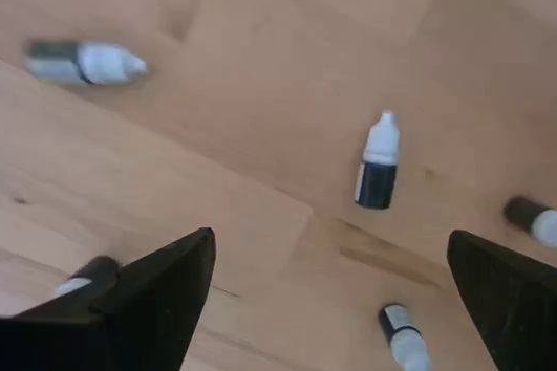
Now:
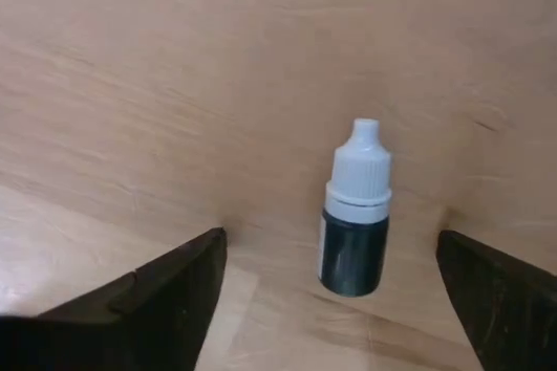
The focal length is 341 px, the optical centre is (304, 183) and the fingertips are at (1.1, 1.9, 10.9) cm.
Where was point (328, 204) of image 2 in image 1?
[364, 156]
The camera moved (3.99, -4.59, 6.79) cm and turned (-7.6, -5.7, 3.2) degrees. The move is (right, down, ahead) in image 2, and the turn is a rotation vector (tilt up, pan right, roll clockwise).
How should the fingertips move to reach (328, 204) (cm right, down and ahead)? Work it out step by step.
Same point in image 1: (364, 156)
Lens distortion: small
With the camera's turn undone = (364, 156) rotated by (7.6, 5.7, -3.2) degrees = (398, 104)
Shift in y = 104 - 204 = -100 px
Pixels from centre = 104 - 183 = -79 px
Depth = (focal length * move down - pixels from centre * move ahead) / shift = (341 * (-4.59) - (-79) * 6.79) / (-100) = (-1565.19 - (-536.41)) / (-100) = -1028.78 / (-100) = 10.3 cm
Right of the camera = (x - centre x) * depth / focal length = (328 - 304) * 10.3 / 341 = 0.7 cm
Down from the camera = (y - centre y) * depth / focal length = (204 - 183) * 10.3 / 341 = 0.6 cm
Offset = (right, down, depth) - fingertips = (0.7, 0.6, 10.3) - (1.1, 1.9, 10.9) = (-0.4, -1.3, -0.6) cm
Between the fingers? maybe
